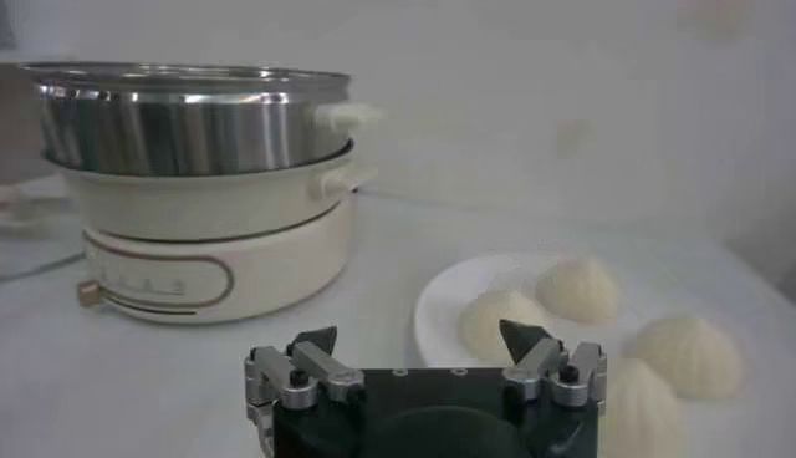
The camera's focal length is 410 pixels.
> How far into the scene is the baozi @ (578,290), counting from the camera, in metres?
around 0.437 m
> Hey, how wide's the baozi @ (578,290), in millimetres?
around 86 mm
